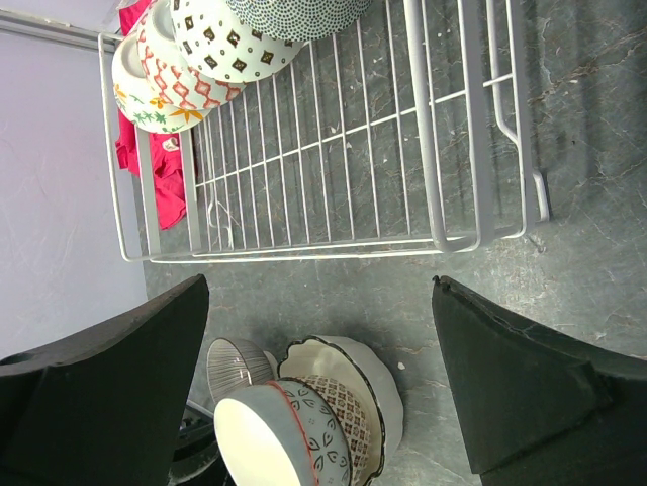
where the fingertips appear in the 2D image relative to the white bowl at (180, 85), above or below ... below
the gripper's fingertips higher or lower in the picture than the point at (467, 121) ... lower
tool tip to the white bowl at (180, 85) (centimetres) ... 29.0
